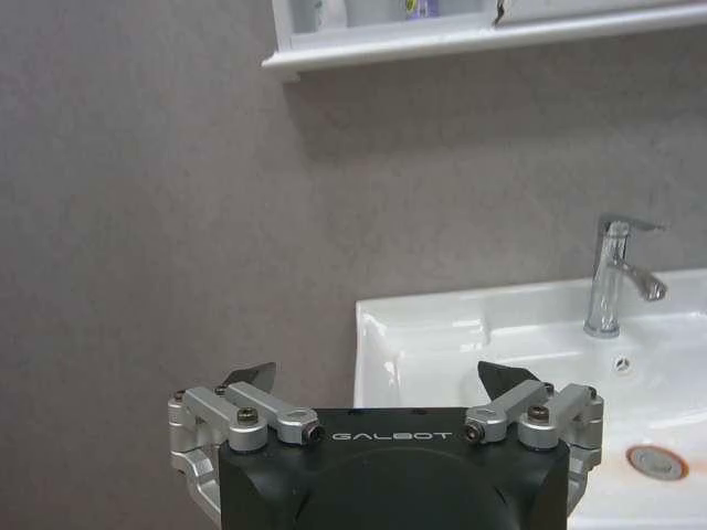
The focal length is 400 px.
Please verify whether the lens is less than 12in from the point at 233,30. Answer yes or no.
no
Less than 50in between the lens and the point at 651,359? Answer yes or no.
yes
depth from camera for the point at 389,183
About 25.0in.
